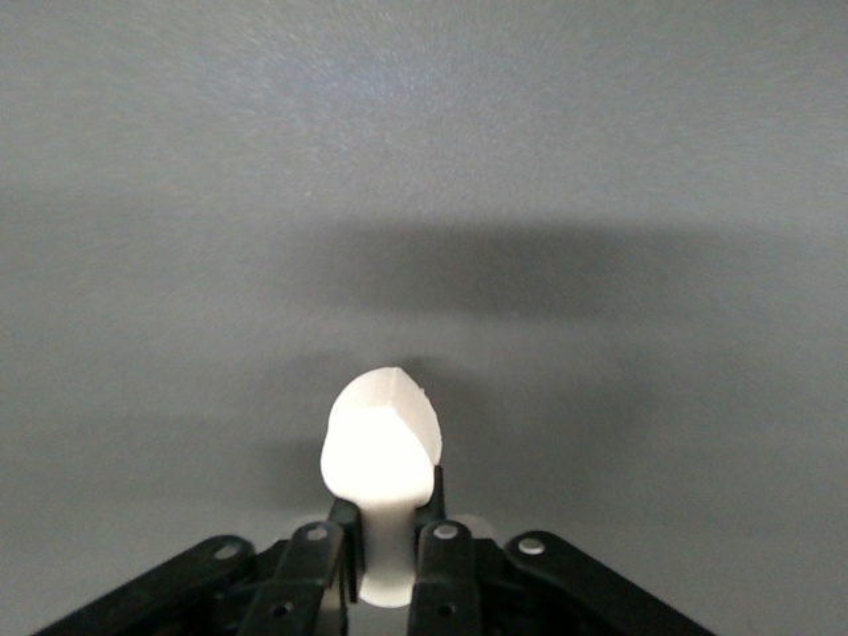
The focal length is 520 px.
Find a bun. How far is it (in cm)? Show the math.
Position in the image: (382, 457)
Opposite edges: (321, 473), (433, 496)
Span in pixels = √((433 − 321)² + (496 − 473)²) = 114 px
Physical span ≈ 3.1 cm
Distance = focal length × physical span / span in pixels = 520 × 3.1 / 114 = 14.1 cm
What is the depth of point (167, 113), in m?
0.155
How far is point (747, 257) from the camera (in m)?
0.165
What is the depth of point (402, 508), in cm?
13.5
